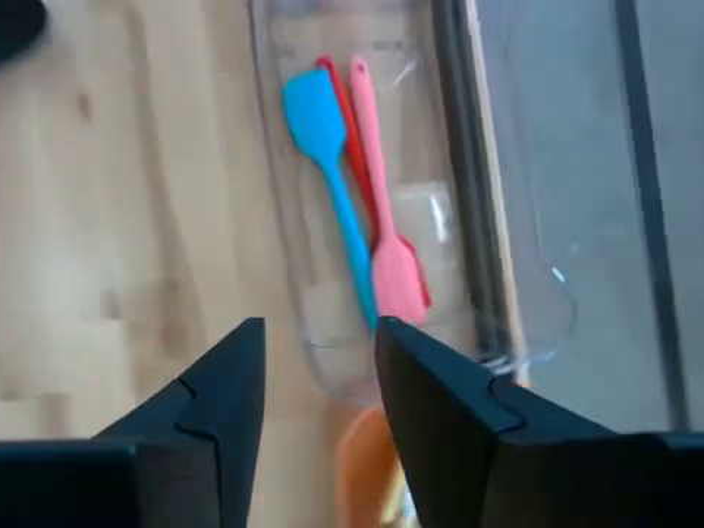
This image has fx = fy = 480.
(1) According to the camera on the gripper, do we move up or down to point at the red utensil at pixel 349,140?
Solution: up
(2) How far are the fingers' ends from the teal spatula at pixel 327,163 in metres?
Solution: 0.270m
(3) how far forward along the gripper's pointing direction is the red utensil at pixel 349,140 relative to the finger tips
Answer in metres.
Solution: 0.277m
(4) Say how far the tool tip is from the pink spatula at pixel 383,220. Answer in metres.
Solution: 0.268m
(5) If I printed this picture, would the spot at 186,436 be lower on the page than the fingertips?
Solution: yes
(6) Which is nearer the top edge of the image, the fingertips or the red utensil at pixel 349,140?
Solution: the red utensil at pixel 349,140
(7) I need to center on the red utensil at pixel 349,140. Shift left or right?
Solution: right
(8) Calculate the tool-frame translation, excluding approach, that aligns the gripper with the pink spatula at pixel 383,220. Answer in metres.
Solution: right 0.062m, then down 0.043m
